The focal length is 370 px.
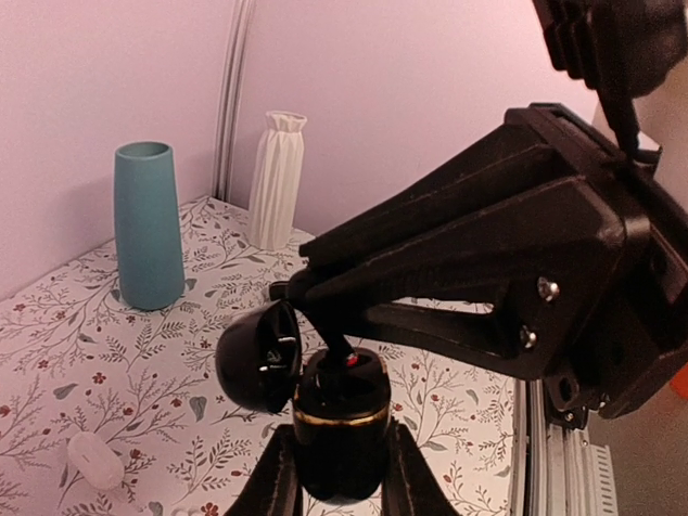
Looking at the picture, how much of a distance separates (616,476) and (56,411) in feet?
2.271

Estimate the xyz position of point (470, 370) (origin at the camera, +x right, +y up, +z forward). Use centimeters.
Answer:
(18.3, -16.2, 49.8)

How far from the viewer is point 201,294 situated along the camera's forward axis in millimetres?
517

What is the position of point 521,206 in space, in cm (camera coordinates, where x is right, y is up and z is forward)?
(4.2, 1.2, 8.0)

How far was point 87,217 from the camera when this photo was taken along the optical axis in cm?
50.6

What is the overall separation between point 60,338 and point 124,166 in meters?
0.236

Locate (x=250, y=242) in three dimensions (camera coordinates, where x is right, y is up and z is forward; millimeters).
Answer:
(-172, 29, 663)

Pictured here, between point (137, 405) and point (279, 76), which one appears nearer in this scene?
point (137, 405)

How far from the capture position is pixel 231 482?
29.5 centimetres

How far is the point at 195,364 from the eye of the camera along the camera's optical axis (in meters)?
0.406

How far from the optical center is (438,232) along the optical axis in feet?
0.289

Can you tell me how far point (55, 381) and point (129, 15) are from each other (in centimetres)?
52.1

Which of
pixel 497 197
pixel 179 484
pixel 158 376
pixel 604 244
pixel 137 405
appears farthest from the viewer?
pixel 158 376

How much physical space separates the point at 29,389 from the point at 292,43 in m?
0.718

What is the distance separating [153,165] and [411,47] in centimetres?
47.4

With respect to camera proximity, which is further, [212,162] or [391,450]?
[212,162]

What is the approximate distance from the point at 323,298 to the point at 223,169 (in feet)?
2.583

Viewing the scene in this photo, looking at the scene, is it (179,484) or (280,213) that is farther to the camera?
(280,213)

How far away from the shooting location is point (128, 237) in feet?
1.319

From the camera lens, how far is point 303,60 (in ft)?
2.139

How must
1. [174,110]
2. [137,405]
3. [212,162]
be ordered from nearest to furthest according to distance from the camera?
1. [137,405]
2. [174,110]
3. [212,162]

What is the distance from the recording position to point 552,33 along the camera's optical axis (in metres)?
0.068

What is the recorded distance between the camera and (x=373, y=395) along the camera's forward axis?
76 millimetres
